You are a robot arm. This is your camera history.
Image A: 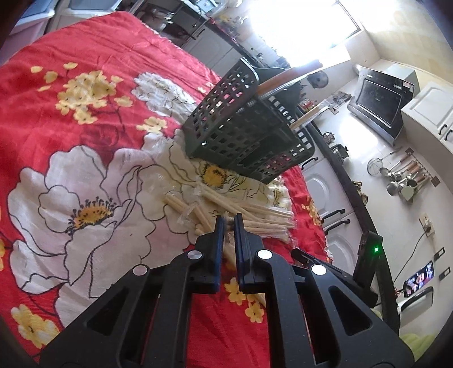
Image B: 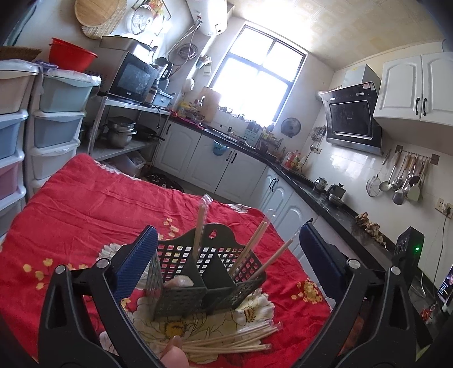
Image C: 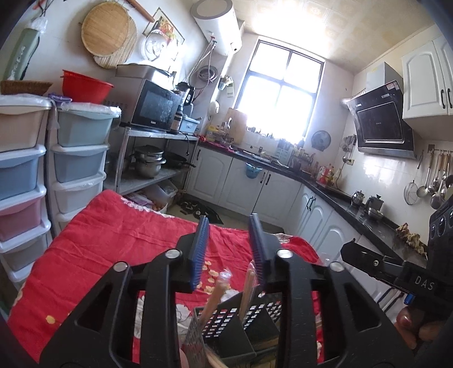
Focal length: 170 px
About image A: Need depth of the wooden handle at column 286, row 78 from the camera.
The wooden handle at column 286, row 78 sits 124 millimetres from the camera.

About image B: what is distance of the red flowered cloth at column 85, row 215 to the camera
The camera sees the red flowered cloth at column 85, row 215 at a depth of 289 millimetres.

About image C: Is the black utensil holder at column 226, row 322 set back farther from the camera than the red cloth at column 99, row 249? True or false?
false

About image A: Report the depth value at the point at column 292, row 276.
Measured from the camera, the point at column 292, row 276 is 62 millimetres away.

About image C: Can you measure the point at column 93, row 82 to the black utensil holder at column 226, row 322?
The estimated distance from the black utensil holder at column 226, row 322 to the point at column 93, row 82 is 861 millimetres.

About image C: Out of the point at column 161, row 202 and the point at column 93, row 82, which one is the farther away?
Between the point at column 161, row 202 and the point at column 93, row 82, the greater distance from the camera belongs to the point at column 161, row 202.

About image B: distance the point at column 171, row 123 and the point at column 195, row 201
The segment joining the point at column 171, row 123 and the point at column 195, row 201 has a length of 1494 millimetres.

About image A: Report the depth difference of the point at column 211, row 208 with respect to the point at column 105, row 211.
The depth offset of the point at column 211, row 208 relative to the point at column 105, row 211 is 83 millimetres.

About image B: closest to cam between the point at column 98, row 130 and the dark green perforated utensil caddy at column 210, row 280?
Weighing the point at column 98, row 130 against the dark green perforated utensil caddy at column 210, row 280 for camera distance, the nearer is the dark green perforated utensil caddy at column 210, row 280.

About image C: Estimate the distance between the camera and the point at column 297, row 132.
From the look of it, the point at column 297, row 132 is 2300 millimetres from the camera.

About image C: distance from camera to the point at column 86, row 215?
Seen from the camera, the point at column 86, row 215 lies at a depth of 359 millimetres.

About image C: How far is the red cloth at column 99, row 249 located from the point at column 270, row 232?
The distance separating the red cloth at column 99, row 249 and the point at column 270, row 232 is roughly 1911 millimetres.

